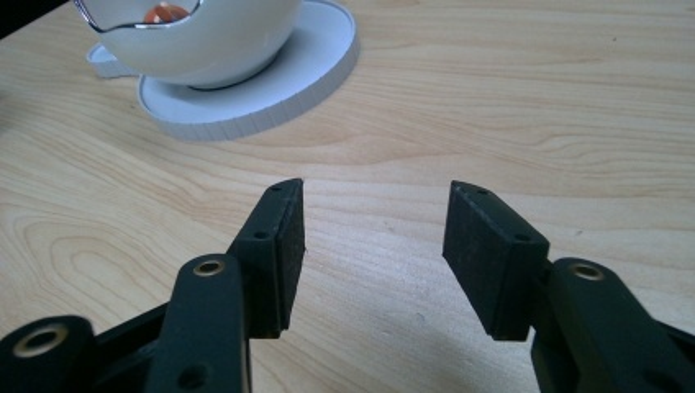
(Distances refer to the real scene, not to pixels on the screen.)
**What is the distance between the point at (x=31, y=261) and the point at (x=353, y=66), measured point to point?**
About 222 mm.

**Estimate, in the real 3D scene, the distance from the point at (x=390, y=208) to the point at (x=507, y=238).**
About 94 mm.

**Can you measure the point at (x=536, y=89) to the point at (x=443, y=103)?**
About 52 mm.

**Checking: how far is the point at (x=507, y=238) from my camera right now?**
About 74 mm.

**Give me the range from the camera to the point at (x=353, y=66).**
About 247 mm.

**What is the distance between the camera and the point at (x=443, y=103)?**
About 207 mm.

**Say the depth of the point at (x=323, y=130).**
About 212 mm.

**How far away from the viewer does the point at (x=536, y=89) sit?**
About 199 mm.

